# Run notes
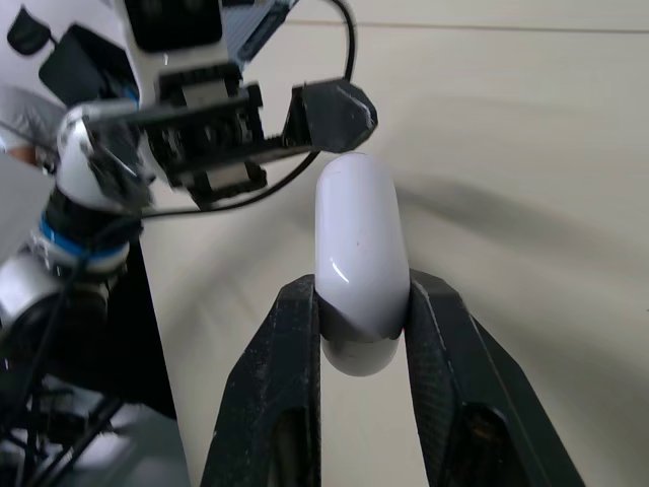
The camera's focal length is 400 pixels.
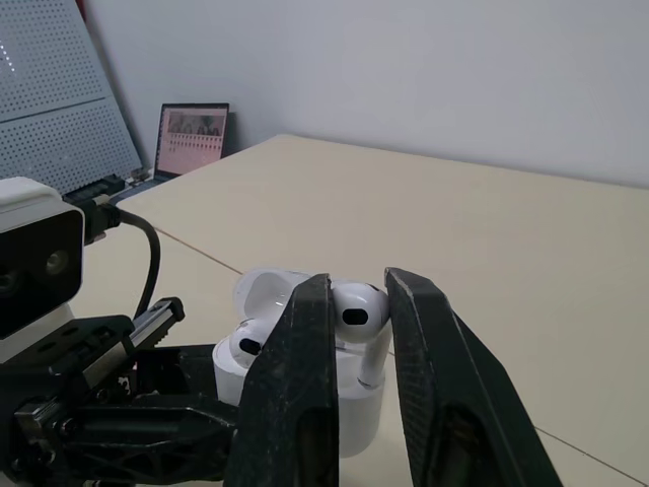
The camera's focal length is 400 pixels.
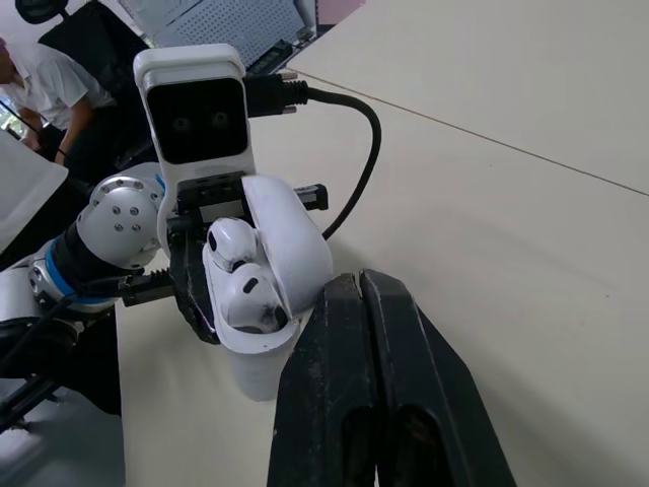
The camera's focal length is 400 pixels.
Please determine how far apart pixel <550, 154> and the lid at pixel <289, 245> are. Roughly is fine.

11 inches

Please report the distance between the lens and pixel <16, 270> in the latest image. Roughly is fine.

12 inches

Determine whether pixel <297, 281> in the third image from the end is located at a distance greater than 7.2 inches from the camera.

nope

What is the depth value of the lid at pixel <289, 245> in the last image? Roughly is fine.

4 inches

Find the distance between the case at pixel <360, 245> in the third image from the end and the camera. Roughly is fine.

3 inches

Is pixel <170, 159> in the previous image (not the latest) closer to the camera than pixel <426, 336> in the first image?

nope

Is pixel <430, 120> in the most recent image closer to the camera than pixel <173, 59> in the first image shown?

nope

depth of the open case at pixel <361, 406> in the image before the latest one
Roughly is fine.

4 inches

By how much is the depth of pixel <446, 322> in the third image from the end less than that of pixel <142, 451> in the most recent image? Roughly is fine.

9 inches

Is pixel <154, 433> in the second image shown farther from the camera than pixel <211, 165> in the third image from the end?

nope

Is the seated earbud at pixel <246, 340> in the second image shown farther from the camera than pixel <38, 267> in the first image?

nope

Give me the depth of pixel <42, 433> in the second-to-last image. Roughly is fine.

4 inches

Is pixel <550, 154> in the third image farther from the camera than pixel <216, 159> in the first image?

yep

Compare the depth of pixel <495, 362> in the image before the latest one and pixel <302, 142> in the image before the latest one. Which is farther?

pixel <302, 142> in the image before the latest one

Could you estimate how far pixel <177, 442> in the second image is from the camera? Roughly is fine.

4 inches

